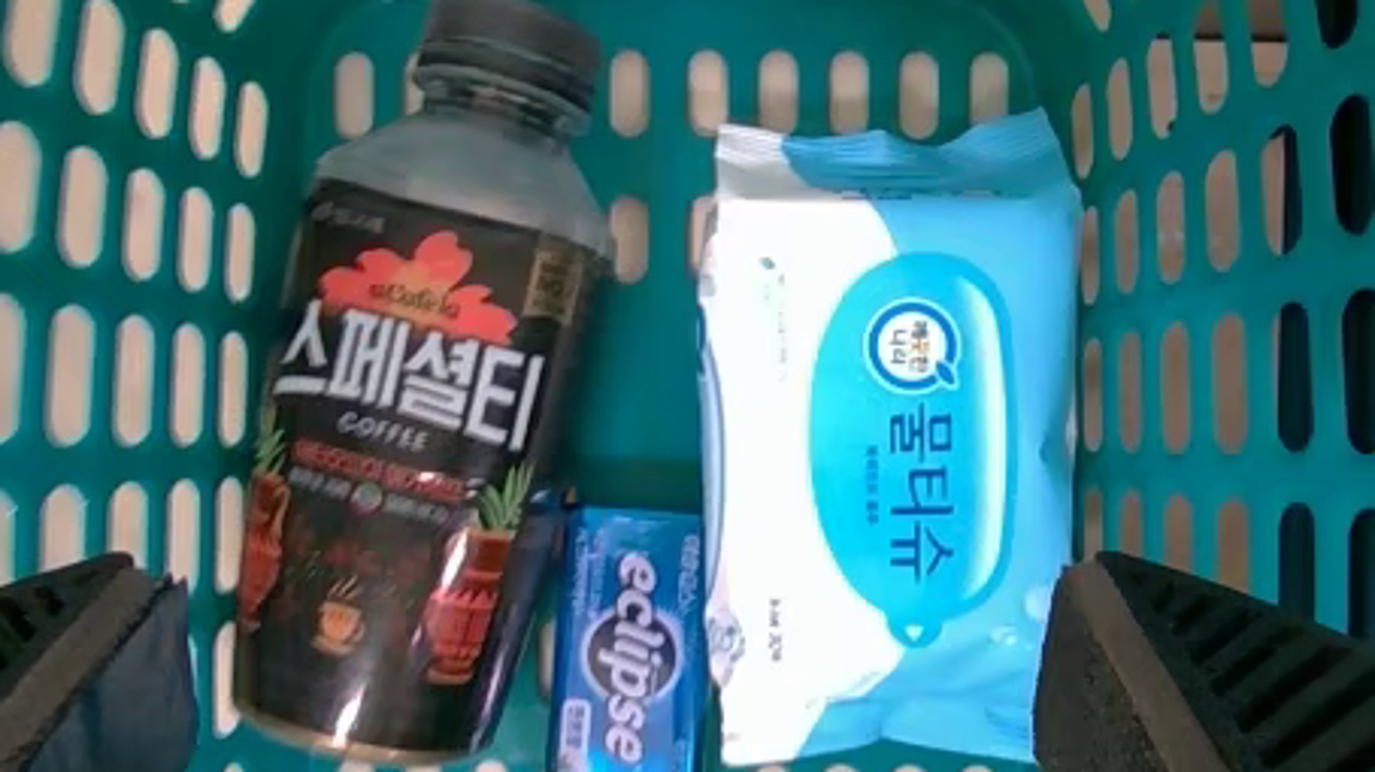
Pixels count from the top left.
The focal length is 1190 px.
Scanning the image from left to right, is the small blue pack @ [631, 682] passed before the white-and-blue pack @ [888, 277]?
Yes.
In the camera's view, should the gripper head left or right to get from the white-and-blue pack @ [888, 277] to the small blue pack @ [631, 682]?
Left.
